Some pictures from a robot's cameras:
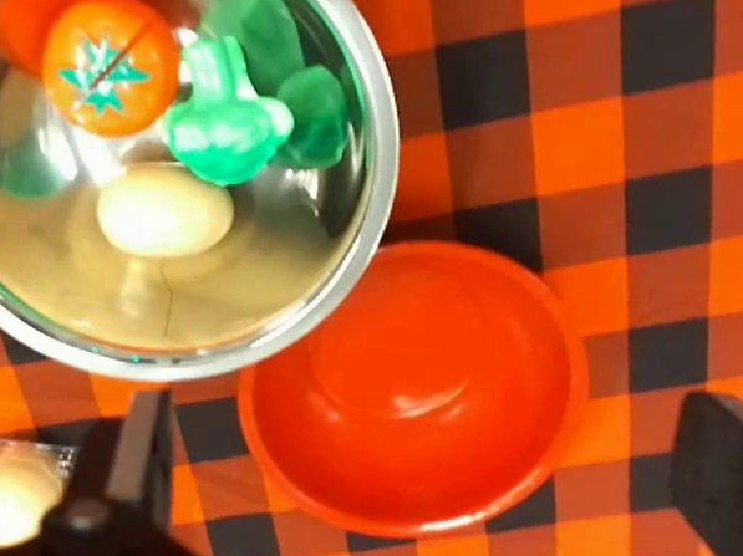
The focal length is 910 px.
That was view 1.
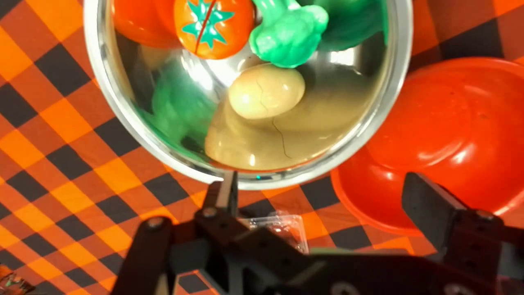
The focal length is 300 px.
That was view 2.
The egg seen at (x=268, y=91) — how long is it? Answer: 0.064 m
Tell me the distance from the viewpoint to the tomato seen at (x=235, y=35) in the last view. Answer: 0.221 m
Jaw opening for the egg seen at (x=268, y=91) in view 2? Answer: 0.043 m
